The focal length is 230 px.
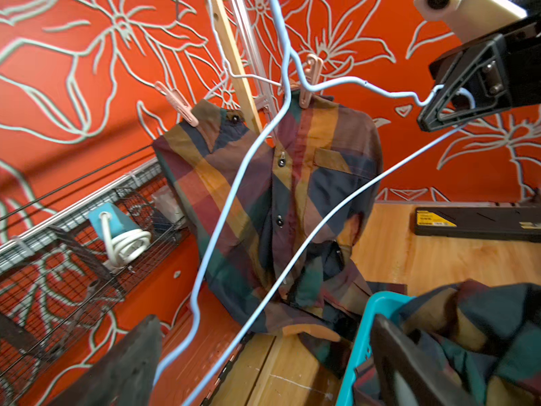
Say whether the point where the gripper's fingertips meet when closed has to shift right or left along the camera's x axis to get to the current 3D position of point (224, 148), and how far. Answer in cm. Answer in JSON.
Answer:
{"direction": "left", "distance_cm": 7.2}

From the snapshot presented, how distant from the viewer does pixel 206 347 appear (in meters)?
0.49

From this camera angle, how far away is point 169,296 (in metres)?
0.58

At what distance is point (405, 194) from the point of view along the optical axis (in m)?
0.80

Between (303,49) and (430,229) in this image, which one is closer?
(430,229)

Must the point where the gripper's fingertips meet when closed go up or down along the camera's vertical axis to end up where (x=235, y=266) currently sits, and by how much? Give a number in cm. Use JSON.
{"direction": "down", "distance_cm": 6.2}

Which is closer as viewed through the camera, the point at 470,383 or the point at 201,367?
the point at 470,383

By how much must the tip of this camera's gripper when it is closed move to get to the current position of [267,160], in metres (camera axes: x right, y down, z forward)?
(-0.002, -0.109, 0.253)

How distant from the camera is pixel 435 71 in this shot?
261mm

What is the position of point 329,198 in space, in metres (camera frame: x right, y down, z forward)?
(0.083, -0.006, 0.321)

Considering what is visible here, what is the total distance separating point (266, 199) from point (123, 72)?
41.2 cm

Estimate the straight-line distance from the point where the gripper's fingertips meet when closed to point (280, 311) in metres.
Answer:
0.39

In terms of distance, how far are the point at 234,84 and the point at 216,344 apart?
18.88 inches

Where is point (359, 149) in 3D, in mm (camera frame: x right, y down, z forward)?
(116, -66, 297)

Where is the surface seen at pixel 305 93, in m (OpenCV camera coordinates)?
(0.047, -0.137, 0.301)

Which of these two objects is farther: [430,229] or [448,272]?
[430,229]

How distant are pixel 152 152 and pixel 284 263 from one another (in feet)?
1.30

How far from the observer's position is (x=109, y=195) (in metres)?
0.44

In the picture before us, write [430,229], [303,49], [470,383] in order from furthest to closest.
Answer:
[303,49] → [430,229] → [470,383]

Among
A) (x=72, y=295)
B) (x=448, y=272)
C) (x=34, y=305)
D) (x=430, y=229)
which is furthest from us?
(x=430, y=229)

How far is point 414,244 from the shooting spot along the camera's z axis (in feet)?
1.95

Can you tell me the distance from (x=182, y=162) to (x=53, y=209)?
24.9cm

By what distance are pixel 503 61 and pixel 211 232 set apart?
38.4cm

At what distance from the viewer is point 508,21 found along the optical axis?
206 mm

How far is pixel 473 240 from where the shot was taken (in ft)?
1.79

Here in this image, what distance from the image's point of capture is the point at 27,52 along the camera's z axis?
356 mm

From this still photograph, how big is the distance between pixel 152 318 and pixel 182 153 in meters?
0.32
